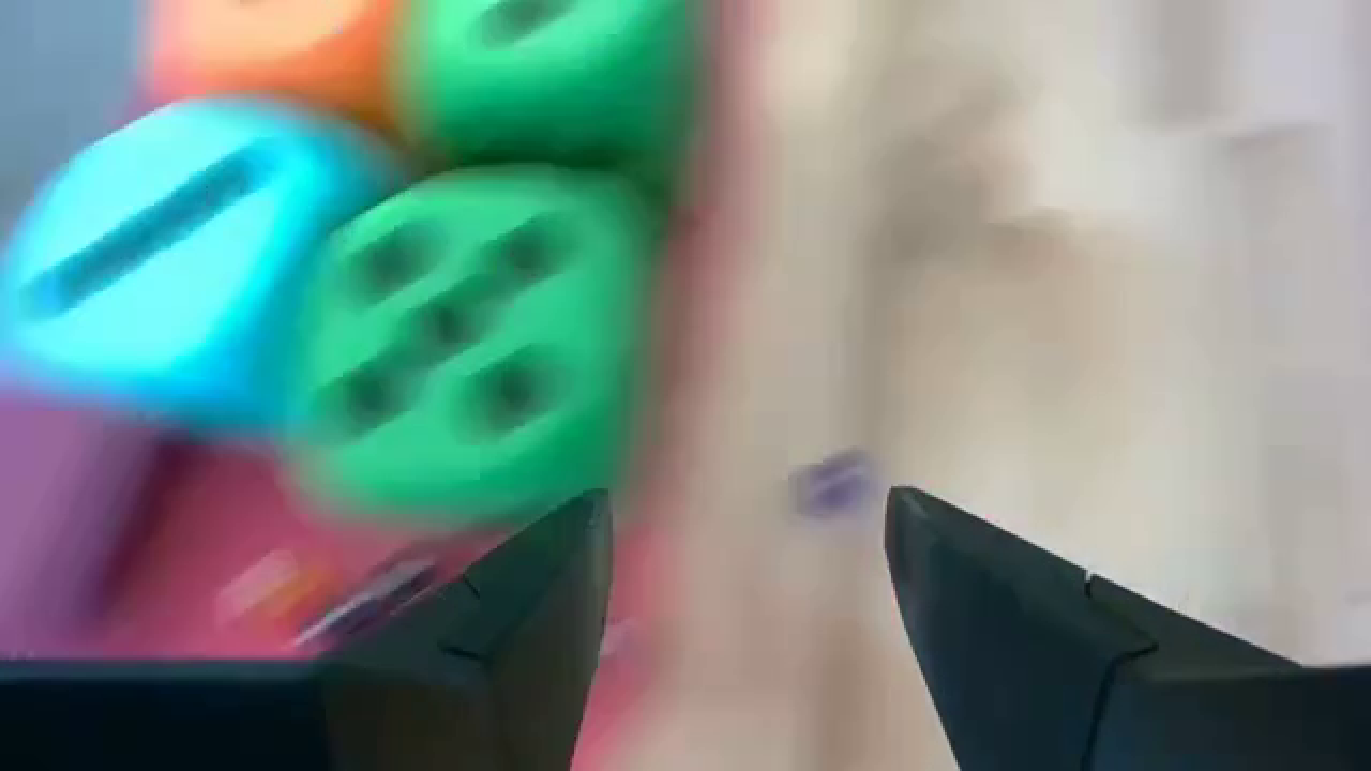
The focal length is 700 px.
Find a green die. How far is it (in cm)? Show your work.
Position in the image: (474, 322)
Endpoints: (453, 526), (490, 170)
Size in pixels = sqrt((490 - 453)^2 + (526 - 170)^2) = 358 px
Physical size: about 8.4 cm
Distance = focal length * physical size / size in pixels = 700 * 8.4 / 358 = 16.4 cm
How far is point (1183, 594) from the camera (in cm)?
18.9
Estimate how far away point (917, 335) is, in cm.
22.3
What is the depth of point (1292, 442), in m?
0.197
